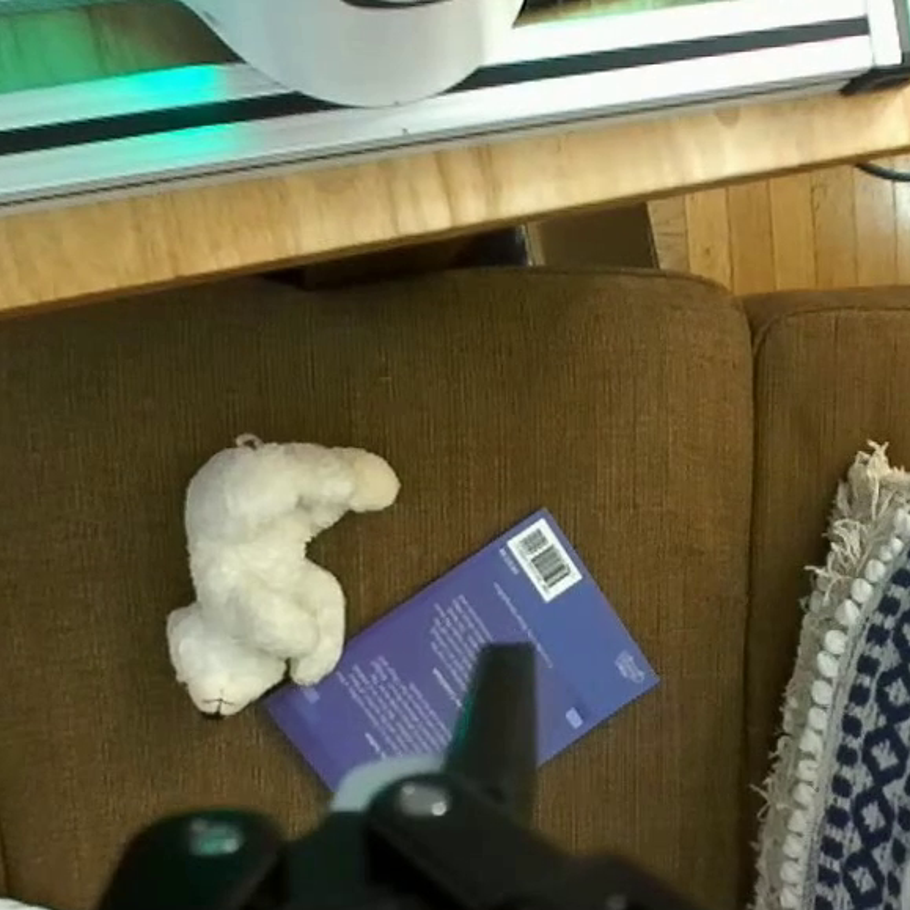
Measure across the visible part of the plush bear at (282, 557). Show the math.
Real span ≈ 16.0 cm
Opposite edges: (262, 694), (299, 444)
Span in pixels = √((299 − 262)² + (694 − 444)²) = 253 px
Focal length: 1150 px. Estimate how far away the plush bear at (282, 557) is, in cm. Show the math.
Depth = focal length × real span ÷ span in pixels = 1150 × 16.0 ÷ 253 = 72.7 cm
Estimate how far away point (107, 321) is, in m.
0.713
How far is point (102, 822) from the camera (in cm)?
75.9
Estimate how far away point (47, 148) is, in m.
0.595
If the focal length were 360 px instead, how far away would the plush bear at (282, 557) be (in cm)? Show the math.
Depth = focal length × real span ÷ span in pixels = 360 × 16.0 ÷ 253 = 22.8 cm
